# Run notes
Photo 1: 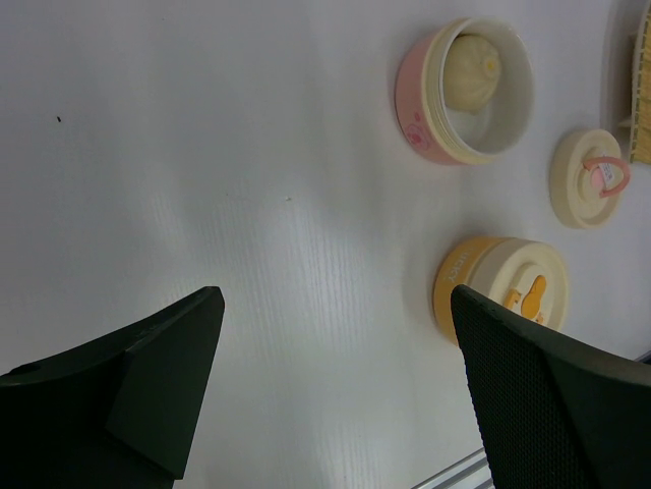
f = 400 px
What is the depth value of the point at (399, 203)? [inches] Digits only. 14
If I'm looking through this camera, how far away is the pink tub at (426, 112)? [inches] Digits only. 12
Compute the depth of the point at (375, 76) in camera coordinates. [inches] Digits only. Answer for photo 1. 13
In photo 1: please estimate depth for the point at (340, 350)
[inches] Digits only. 13
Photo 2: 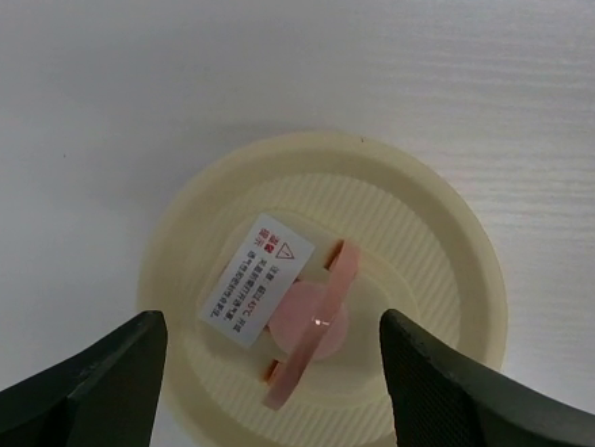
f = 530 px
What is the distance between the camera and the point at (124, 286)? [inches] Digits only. 9
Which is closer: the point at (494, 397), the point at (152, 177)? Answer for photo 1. point at (494, 397)
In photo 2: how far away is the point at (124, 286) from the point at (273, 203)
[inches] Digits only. 4
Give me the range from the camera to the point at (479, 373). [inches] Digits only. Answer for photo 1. 5
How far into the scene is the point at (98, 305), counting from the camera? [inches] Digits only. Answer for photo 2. 9
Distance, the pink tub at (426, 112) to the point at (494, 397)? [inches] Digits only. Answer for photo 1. 10
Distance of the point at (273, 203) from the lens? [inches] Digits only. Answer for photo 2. 7
